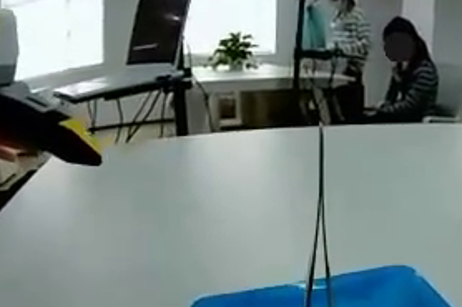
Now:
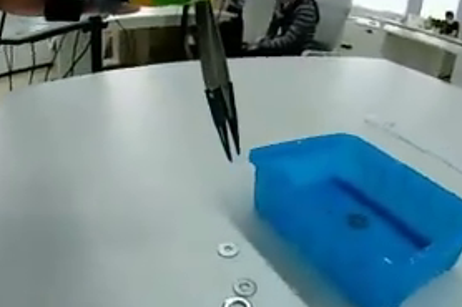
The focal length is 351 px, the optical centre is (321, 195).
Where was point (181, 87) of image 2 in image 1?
[240, 162]
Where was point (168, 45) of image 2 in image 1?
[283, 109]
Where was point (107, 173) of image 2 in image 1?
[80, 277]
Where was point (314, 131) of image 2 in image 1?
[384, 237]
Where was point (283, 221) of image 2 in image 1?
out of view
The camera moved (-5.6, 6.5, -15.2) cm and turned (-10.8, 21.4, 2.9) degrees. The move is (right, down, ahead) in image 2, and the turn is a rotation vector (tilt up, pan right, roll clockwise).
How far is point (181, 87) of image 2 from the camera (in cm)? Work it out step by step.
Match in image 1: (240, 162)
Lens distortion: too large to triangulate
Depth by eye ~ 57.5 cm
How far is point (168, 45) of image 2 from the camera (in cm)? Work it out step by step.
Match in image 1: (283, 109)
Lens distortion: too large to triangulate
Depth by eye ~ 240.9 cm
